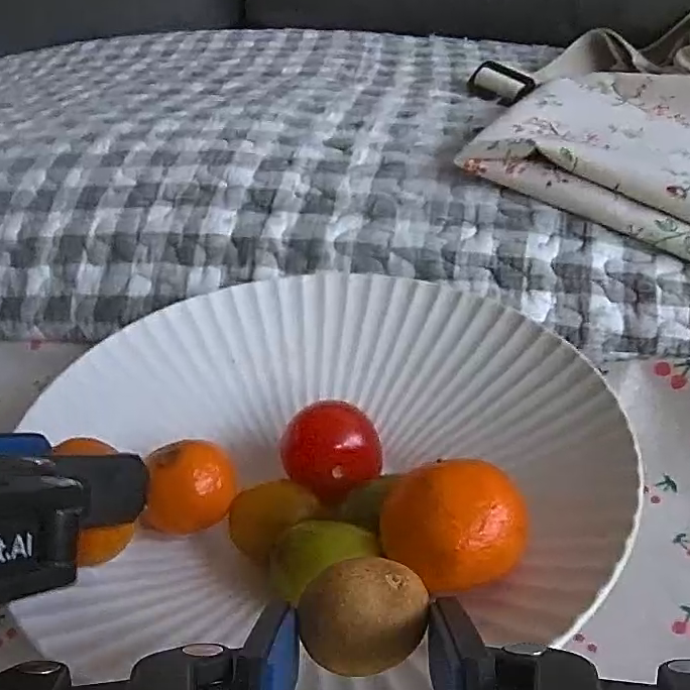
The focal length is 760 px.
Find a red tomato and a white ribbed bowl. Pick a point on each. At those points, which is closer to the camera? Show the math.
Red tomato: pixel (330, 446), depth ~ 24.9 cm
White ribbed bowl: pixel (262, 343), depth ~ 30.9 cm
Comparison: 24.9 < 30.9
Closer: red tomato
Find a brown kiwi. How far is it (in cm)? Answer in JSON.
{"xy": [365, 613], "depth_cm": 12.9}
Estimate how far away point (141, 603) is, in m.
0.22
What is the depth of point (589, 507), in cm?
22.2
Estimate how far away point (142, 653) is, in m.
0.20
